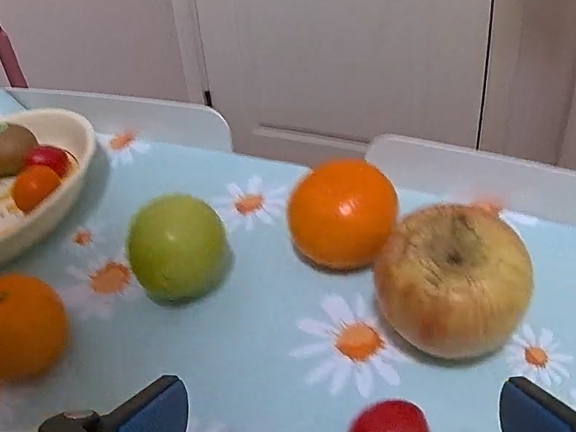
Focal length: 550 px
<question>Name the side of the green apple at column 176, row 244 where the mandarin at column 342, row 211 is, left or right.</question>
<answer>right</answer>
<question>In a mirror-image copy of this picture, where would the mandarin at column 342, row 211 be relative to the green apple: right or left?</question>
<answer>left</answer>
